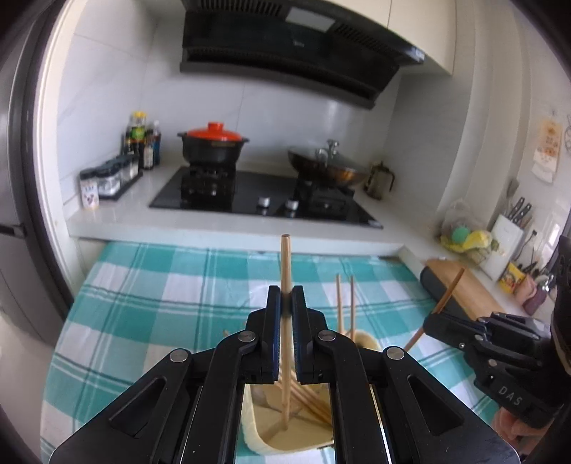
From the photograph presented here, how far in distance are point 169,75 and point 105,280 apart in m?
0.878

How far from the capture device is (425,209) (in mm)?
793

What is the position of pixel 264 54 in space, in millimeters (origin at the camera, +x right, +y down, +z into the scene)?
(-73, -692, 626)

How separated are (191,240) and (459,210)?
0.967m

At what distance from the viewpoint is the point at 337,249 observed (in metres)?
0.598

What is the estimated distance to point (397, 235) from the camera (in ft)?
2.298

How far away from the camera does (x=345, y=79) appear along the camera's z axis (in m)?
0.740

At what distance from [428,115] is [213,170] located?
94.8 centimetres

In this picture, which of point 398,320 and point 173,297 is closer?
point 173,297

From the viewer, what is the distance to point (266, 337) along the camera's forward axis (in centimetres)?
7.7

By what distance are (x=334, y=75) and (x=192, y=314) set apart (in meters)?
0.968

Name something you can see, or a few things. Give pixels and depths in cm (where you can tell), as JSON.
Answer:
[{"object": "stove", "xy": [264, 200], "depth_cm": 62.9}, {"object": "cream utensil holder", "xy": [264, 434]}]

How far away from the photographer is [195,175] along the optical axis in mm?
658

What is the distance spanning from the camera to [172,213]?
519 millimetres

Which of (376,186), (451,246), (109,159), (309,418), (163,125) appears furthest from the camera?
(376,186)

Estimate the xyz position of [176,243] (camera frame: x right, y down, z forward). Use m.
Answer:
(-0.258, 0.017, 0.485)

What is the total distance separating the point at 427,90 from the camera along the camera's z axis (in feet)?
2.279

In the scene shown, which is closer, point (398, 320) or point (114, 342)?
point (114, 342)
